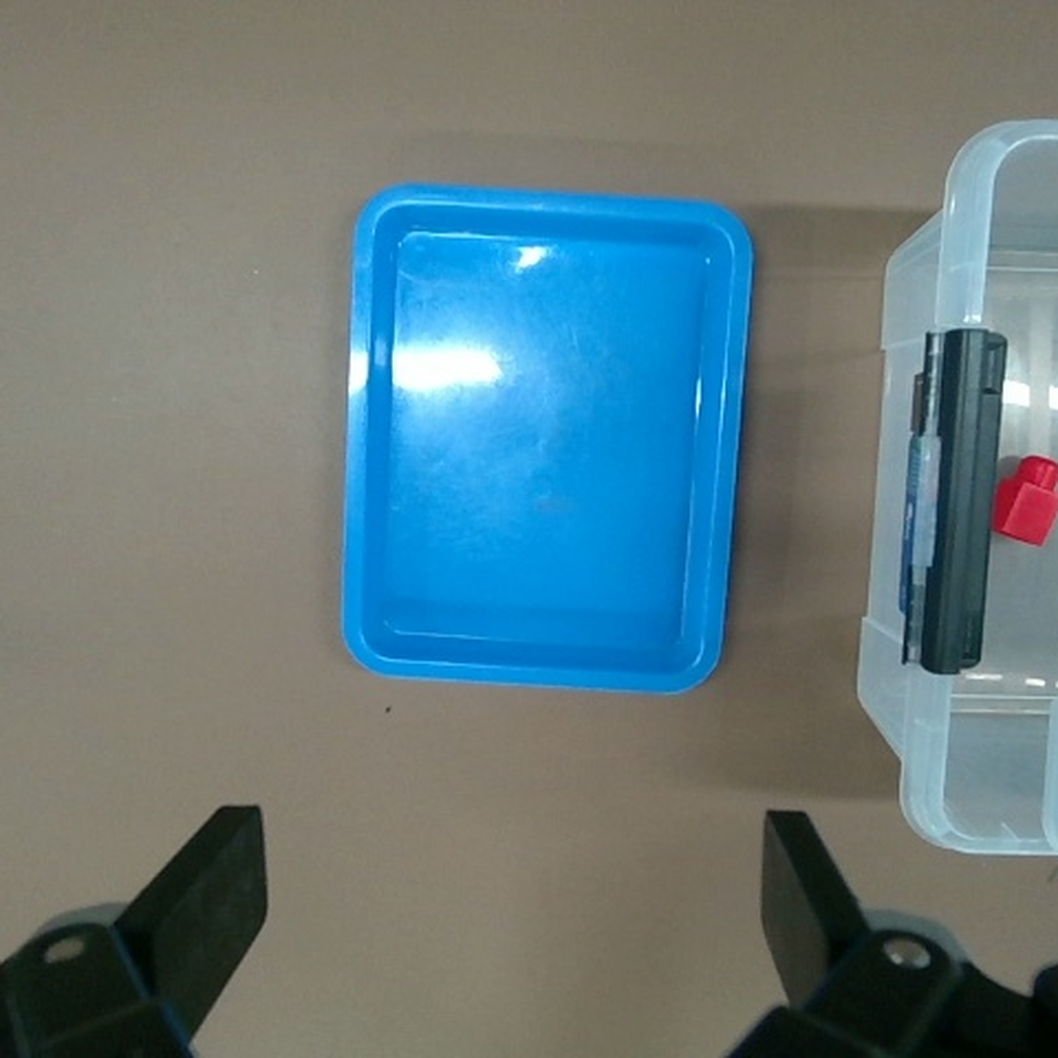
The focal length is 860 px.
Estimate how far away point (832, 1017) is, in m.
0.088
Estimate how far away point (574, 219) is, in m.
0.565
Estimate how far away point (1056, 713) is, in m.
0.432
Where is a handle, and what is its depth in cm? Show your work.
Pixel: (966, 503)
Edges: (936, 673), (965, 328)
Apparent span = √((965 − 936)² + (673 − 328)²) = 346 px
True span ≈ 17.7 cm
Depth = focal length × true span ÷ apparent span = 860 × 17.7 ÷ 346 = 44.0 cm
